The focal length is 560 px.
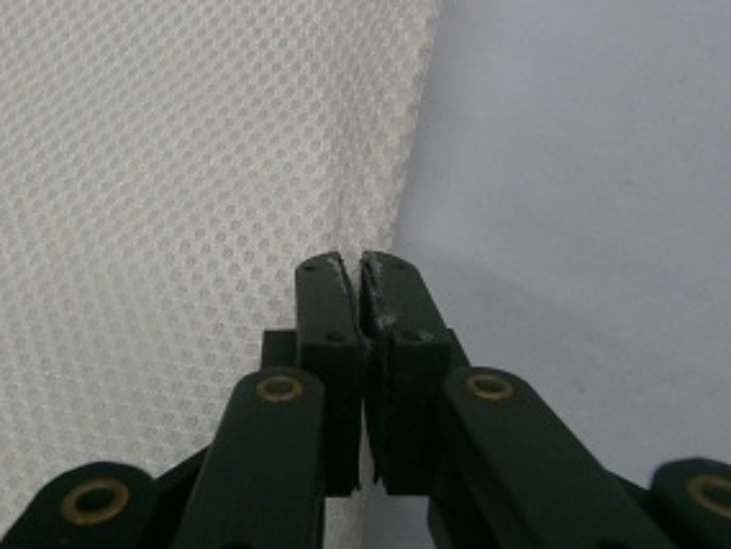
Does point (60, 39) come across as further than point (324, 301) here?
Yes

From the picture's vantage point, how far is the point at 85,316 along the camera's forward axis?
0.10 meters

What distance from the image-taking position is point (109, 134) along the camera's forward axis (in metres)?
0.13

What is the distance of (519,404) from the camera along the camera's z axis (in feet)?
0.22

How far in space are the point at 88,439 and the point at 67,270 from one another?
36mm

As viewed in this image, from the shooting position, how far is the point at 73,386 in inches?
3.89

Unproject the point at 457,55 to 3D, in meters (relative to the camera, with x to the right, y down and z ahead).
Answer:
(0.022, -0.053, 0.138)

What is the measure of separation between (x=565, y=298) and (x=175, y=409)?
0.08 metres

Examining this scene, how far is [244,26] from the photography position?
0.14m

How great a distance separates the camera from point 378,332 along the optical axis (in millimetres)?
80

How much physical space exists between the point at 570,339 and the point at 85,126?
120mm

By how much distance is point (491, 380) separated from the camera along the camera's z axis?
7.3cm

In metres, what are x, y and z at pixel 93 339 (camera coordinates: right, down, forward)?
(-0.052, 0.013, 0.103)

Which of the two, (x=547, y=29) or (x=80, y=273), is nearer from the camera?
(x=80, y=273)

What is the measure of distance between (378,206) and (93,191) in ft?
0.21

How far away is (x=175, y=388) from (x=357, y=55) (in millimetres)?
78

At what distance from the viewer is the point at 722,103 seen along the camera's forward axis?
0.420 ft

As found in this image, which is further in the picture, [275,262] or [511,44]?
[511,44]

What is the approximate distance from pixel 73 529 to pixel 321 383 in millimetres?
34

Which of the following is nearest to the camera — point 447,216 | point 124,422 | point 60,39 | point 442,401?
point 442,401

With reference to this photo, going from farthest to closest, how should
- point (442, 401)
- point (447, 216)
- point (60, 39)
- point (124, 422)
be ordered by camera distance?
point (60, 39), point (447, 216), point (124, 422), point (442, 401)

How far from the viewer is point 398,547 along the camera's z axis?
9.7cm

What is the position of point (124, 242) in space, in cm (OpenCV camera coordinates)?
(-5.0, -0.7, 11.2)
